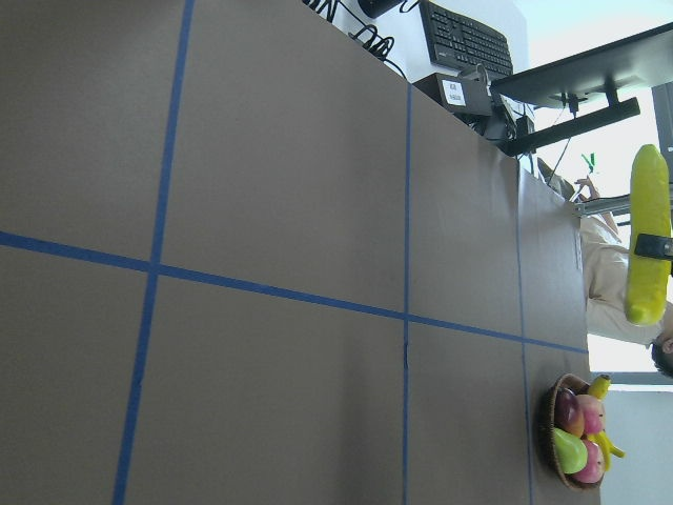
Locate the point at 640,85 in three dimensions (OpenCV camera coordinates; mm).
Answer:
(691, -383, 1103)

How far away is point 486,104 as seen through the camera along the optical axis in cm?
112.7

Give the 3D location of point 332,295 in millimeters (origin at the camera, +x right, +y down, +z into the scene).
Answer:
(-5, 51, 617)

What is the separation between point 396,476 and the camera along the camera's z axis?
655 mm

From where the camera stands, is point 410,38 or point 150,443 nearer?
point 150,443

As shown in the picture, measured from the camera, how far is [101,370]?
40.7 centimetres

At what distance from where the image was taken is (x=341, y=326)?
2.032ft

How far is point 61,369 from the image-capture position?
38.6cm

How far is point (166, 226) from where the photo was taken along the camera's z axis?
0.469 metres

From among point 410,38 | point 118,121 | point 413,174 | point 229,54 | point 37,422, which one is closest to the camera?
point 37,422

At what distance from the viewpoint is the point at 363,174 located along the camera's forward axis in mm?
699

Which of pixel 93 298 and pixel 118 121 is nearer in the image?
pixel 93 298

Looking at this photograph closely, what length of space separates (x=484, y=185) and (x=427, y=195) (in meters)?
0.215

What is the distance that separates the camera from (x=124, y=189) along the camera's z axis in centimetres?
44.5

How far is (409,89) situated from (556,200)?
0.633 metres

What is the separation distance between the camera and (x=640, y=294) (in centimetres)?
48.6

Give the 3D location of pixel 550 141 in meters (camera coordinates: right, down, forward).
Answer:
(0.513, -0.271, 1.170)

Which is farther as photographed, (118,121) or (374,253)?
(374,253)

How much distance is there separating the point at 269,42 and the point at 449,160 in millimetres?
411

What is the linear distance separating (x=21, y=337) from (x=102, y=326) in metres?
0.060

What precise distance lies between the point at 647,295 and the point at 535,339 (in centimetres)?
58.0

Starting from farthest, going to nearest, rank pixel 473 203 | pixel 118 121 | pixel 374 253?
pixel 473 203 > pixel 374 253 > pixel 118 121

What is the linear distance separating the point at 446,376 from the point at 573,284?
656mm
